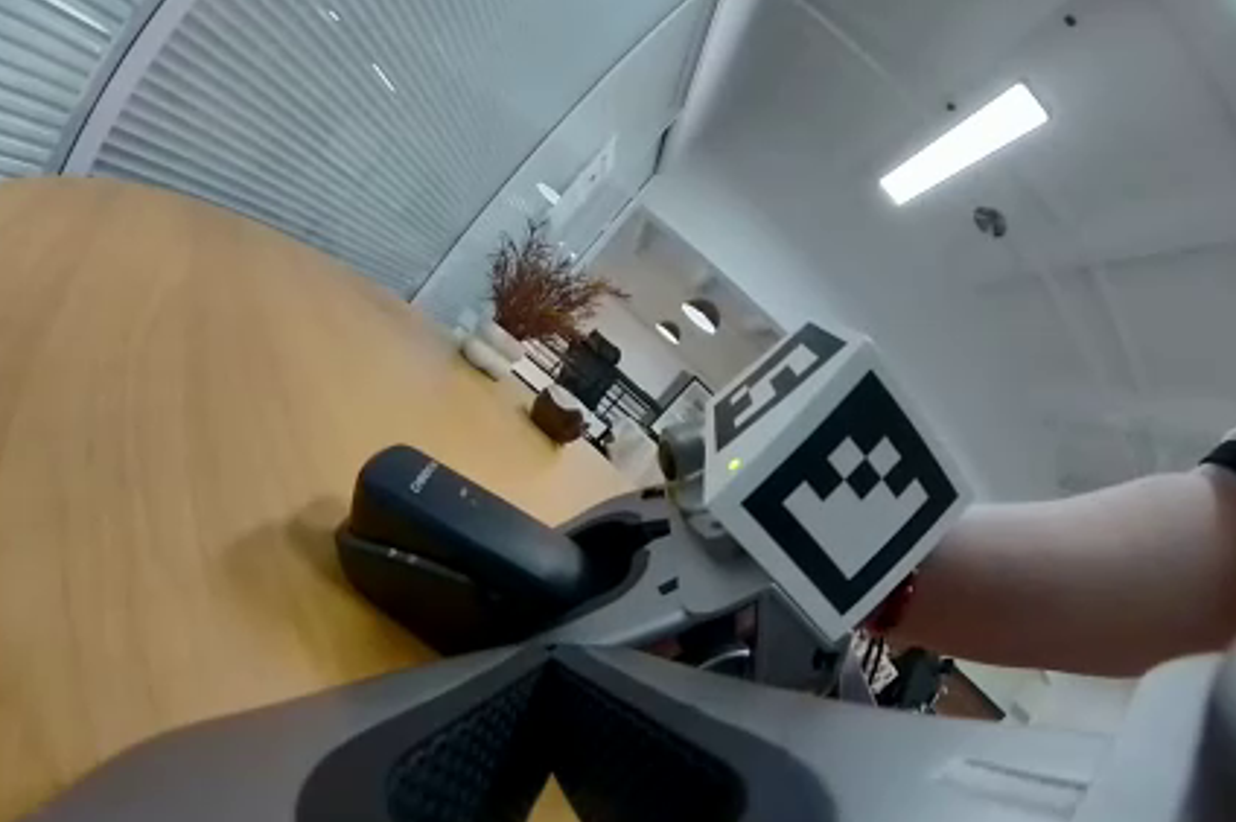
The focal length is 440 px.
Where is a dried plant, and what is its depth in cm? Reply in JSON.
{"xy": [546, 298], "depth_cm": 70.1}
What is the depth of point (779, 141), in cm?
286.0
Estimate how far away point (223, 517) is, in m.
0.139
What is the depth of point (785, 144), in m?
2.854
